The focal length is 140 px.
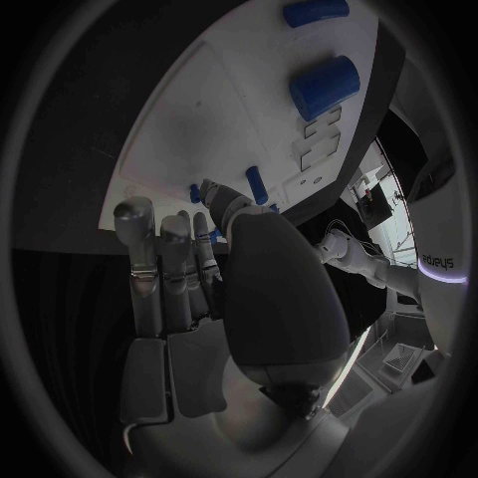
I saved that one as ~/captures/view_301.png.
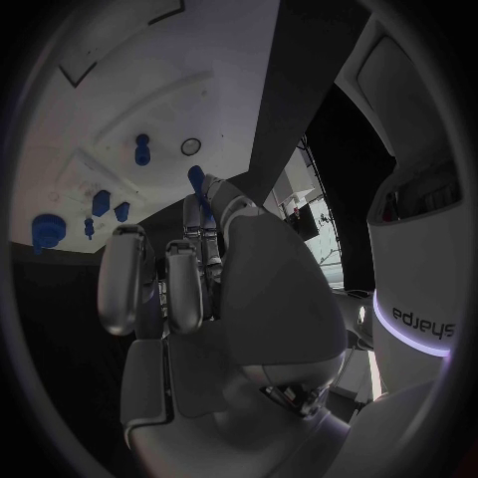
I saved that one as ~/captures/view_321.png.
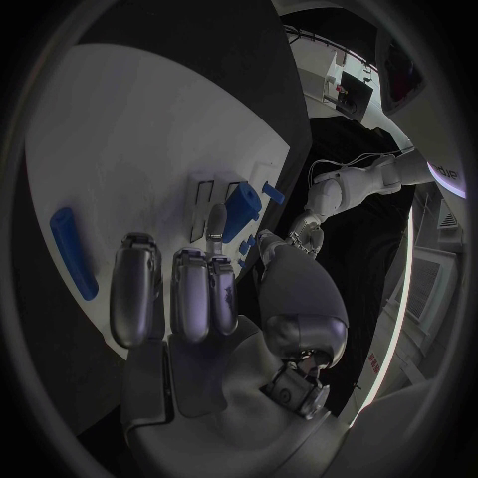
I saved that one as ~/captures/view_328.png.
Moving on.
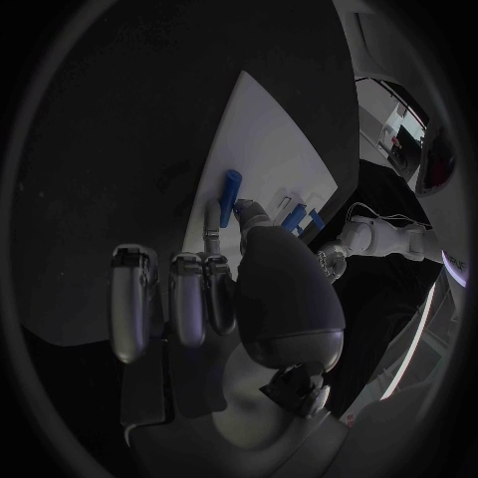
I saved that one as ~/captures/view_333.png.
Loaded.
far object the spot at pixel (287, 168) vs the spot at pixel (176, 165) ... The spot at pixel (287, 168)
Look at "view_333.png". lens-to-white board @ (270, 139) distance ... 10.8 cm
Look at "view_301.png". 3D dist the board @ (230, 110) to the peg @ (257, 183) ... 7.6 cm
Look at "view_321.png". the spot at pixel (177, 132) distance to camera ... 10.5 cm
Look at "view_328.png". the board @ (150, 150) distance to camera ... 6.6 cm
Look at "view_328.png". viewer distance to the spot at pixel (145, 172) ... 7.0 cm
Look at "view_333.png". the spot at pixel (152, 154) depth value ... 7.4 cm
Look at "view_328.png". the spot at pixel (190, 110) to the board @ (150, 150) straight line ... 3.5 cm
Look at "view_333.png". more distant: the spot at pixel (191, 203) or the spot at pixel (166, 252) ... The spot at pixel (166, 252)
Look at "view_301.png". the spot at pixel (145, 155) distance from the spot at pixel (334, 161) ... 31.4 cm
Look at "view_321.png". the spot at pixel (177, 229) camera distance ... 35.5 cm
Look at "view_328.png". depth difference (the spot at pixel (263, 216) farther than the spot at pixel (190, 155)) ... 29.8 cm
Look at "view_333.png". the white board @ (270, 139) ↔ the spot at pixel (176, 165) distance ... 8.4 cm
